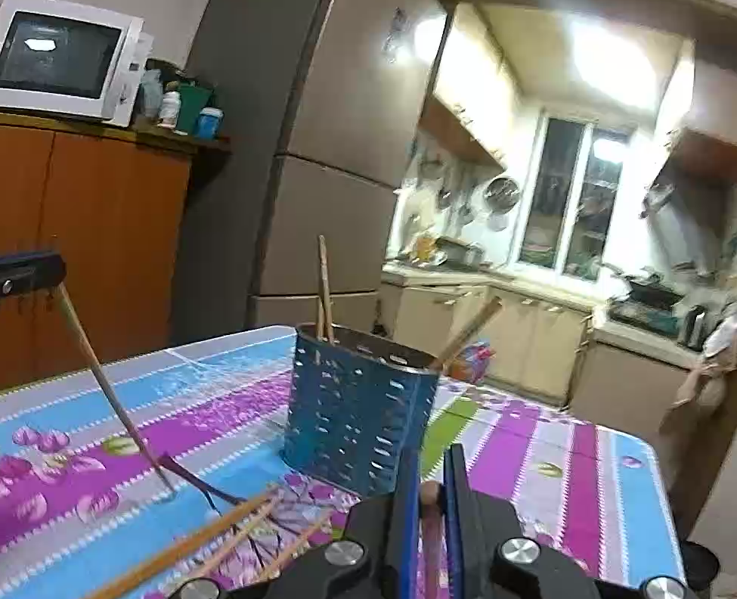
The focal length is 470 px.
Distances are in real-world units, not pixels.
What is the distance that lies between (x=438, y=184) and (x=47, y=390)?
10.344ft

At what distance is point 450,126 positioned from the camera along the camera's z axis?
103.14 inches

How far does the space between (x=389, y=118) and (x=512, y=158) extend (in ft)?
8.25

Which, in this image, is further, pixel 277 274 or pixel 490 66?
pixel 490 66

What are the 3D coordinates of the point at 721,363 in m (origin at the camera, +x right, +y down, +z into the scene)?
(1.163, 0.184, 1.205)

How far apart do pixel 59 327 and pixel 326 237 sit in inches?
29.14

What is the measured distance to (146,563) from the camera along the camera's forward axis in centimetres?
27.1

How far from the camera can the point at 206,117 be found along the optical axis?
108.0cm

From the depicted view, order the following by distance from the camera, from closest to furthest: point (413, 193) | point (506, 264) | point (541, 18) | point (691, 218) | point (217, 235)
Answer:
1. point (217, 235)
2. point (691, 218)
3. point (541, 18)
4. point (413, 193)
5. point (506, 264)

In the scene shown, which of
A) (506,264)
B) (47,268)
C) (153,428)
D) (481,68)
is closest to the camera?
(47,268)

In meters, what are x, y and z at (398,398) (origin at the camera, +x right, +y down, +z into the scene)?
(0.026, 0.087, 0.399)

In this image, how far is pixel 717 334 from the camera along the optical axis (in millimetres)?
1257

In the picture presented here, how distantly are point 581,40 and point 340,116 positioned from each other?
77.00 inches

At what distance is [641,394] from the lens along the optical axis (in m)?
1.52

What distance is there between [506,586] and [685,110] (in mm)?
2008

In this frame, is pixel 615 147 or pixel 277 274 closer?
pixel 277 274

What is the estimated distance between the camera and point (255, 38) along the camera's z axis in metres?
1.16

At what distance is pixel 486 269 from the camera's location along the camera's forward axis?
3470 millimetres

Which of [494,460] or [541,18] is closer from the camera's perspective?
[494,460]

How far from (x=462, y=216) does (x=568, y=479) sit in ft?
11.14

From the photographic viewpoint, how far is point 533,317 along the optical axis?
10.227 feet

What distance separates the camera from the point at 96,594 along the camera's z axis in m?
0.23

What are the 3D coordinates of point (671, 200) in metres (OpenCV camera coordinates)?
(1.603, -0.589, 2.084)
